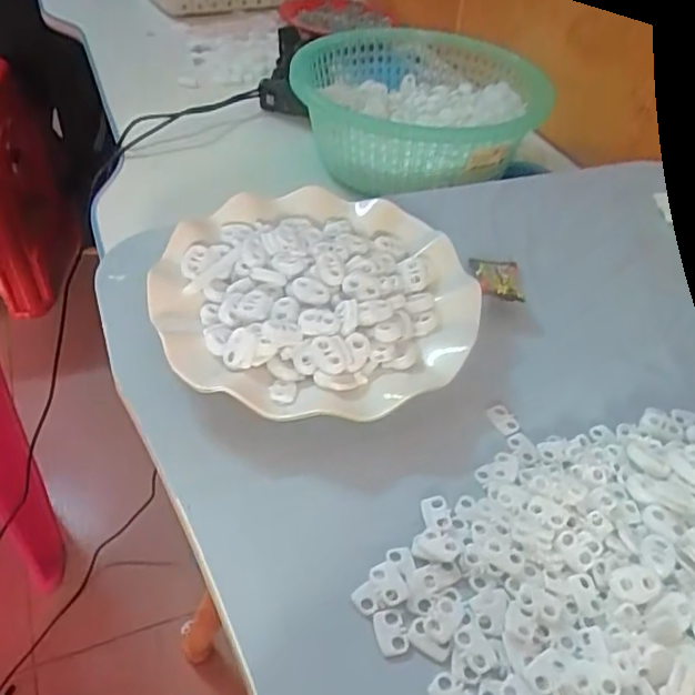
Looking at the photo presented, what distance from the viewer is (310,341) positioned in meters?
0.341

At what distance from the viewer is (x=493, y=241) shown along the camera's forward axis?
455 millimetres

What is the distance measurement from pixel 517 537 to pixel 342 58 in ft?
1.666

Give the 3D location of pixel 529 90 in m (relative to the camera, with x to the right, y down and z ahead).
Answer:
(0.160, -0.226, 0.589)

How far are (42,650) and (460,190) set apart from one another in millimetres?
891

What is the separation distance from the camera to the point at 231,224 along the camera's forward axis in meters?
0.409

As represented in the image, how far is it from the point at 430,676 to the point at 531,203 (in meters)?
0.338

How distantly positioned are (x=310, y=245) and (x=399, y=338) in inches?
3.10

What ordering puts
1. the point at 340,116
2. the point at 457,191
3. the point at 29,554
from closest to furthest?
the point at 457,191 → the point at 340,116 → the point at 29,554

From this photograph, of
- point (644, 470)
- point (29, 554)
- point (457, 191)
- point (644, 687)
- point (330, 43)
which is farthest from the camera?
point (29, 554)

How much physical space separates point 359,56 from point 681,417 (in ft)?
1.503

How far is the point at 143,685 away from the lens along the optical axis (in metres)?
0.949

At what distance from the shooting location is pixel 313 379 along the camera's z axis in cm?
33.9

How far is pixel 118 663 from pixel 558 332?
853 mm

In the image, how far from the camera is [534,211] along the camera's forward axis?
0.480m

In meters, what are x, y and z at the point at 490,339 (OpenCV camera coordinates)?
(0.083, -0.005, 0.388)

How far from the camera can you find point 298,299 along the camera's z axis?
0.362 m

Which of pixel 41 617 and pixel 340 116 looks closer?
pixel 340 116

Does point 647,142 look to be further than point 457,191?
Yes

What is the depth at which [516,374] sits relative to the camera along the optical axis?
0.376 m

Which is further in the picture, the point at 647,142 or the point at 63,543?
the point at 63,543

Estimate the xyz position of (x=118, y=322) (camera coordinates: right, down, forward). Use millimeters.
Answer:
(-143, -16, 418)

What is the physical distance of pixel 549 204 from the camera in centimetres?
48.9
